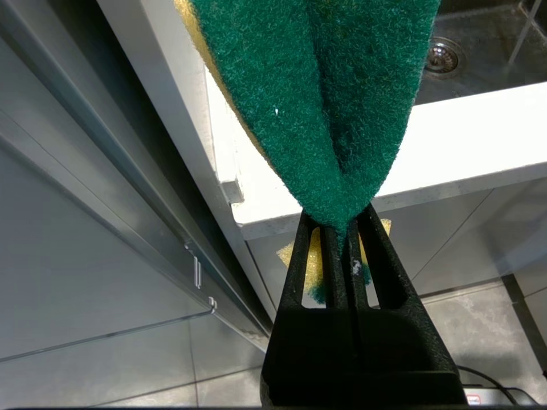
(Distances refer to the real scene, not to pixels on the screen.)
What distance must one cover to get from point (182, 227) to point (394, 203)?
0.203m

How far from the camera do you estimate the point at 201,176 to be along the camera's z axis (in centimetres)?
31.3

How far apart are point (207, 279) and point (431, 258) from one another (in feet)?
1.558

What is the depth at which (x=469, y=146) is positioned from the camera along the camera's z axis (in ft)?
1.170

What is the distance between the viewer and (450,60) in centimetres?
74.6

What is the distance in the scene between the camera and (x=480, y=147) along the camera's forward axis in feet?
1.164

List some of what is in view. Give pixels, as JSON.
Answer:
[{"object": "folded green sponge", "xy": [311, 96]}]

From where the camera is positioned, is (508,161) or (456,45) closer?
(508,161)

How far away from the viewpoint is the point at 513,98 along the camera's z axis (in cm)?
37.8

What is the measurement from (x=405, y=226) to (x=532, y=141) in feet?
0.654

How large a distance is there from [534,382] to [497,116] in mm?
966

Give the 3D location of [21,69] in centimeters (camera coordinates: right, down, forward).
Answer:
(-11.1, -6.0, 17.5)

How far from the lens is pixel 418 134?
0.368 m

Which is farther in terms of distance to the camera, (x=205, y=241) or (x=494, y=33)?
(x=494, y=33)

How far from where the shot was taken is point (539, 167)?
349 millimetres

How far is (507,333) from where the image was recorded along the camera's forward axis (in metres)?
1.026

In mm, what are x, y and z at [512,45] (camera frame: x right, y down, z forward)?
(504, -337, 739)
